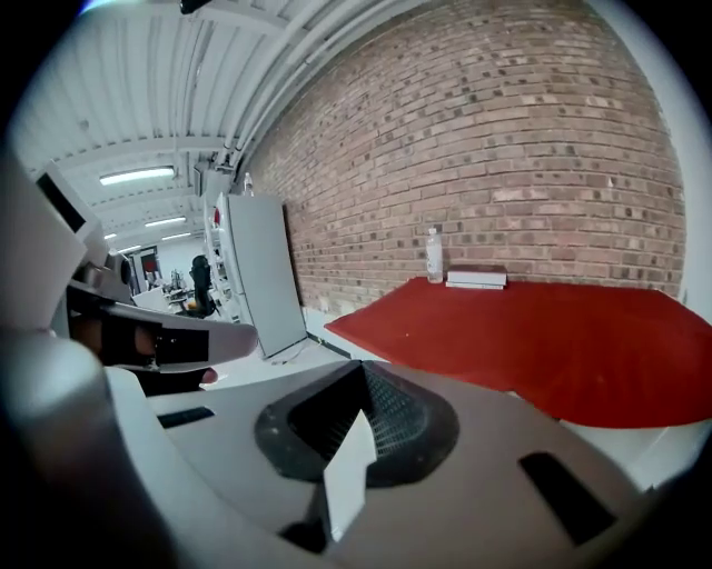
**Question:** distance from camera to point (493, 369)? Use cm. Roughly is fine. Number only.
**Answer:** 19

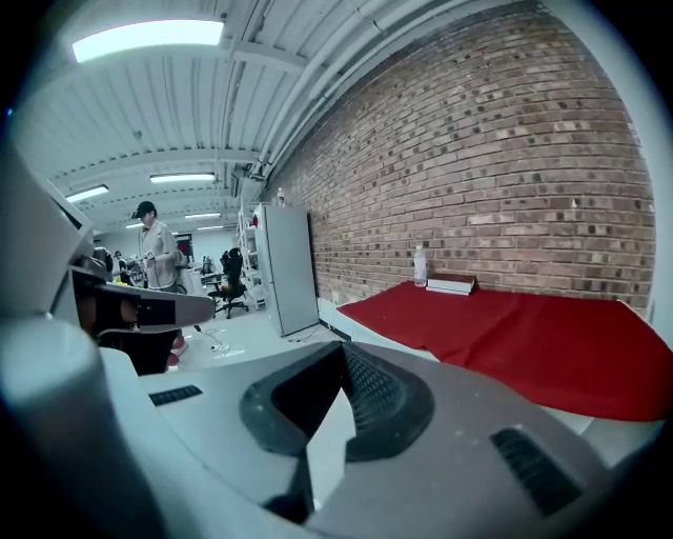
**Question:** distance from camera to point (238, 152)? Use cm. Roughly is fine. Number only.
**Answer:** 211

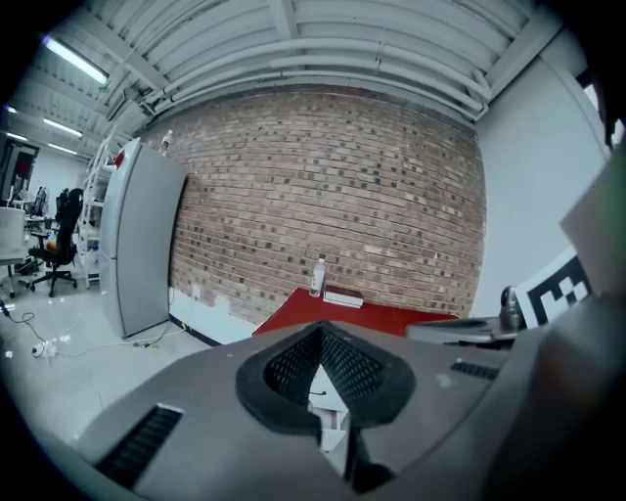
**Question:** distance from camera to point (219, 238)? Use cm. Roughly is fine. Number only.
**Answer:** 101

